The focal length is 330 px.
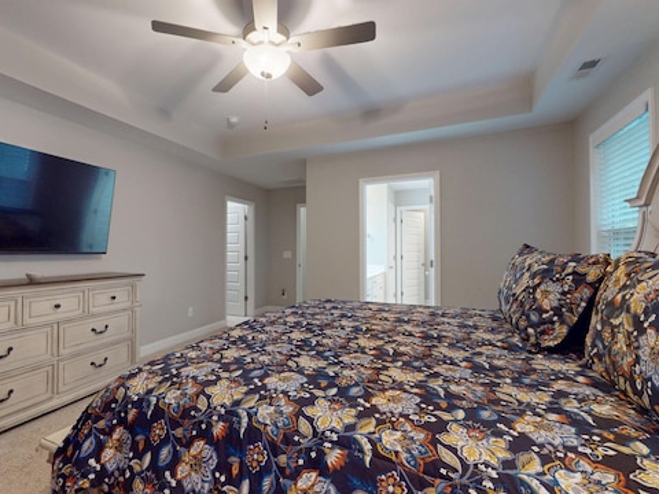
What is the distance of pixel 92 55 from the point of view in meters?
2.26

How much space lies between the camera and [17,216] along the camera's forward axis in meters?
2.14

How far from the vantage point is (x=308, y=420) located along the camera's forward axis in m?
0.81

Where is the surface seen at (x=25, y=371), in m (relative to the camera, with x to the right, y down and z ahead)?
(-2.01, 0.82, 1.93)

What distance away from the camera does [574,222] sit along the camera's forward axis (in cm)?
352

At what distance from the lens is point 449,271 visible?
3817mm

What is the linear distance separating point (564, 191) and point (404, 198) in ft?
10.8

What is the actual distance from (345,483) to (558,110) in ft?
11.6

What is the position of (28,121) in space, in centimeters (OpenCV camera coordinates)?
(-242, -101, 235)

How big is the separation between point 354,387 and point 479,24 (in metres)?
2.44

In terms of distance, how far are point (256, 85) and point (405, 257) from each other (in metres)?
4.56

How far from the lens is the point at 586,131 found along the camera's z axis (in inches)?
125

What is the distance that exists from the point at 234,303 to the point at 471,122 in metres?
4.42

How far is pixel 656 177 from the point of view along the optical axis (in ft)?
6.07

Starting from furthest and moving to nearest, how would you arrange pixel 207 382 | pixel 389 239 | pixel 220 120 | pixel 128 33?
pixel 389 239 > pixel 220 120 > pixel 128 33 > pixel 207 382

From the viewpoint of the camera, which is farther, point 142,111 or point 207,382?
point 142,111

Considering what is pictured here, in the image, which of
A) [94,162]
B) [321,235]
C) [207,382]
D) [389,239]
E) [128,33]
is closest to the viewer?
[207,382]

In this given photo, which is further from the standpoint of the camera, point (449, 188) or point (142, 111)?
point (449, 188)

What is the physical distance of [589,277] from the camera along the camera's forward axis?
1429mm

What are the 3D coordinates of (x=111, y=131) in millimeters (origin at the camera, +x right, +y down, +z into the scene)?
(-2128, -1130, 2970)

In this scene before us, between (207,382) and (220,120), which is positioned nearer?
(207,382)

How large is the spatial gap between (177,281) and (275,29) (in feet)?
10.4

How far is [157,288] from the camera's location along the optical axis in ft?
11.9
